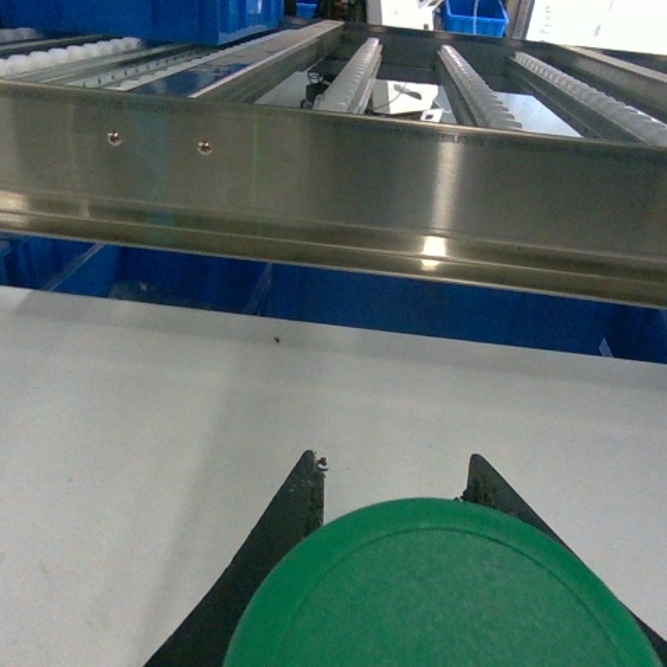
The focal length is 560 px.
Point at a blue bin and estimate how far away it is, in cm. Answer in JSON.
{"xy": [200, 21], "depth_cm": 76.1}
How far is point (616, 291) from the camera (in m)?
0.372
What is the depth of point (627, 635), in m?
0.071
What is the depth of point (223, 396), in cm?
39.0
